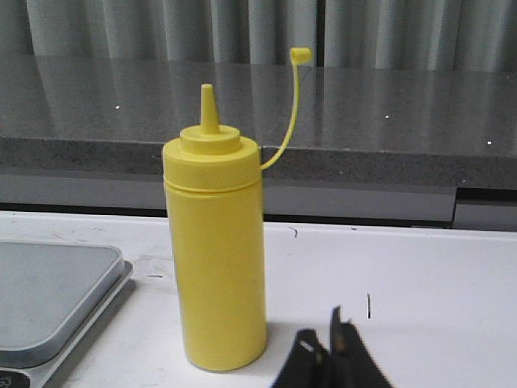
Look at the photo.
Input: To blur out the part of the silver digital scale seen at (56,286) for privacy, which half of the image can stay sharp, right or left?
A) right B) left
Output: A) right
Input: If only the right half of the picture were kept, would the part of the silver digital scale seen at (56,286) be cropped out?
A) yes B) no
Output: A) yes
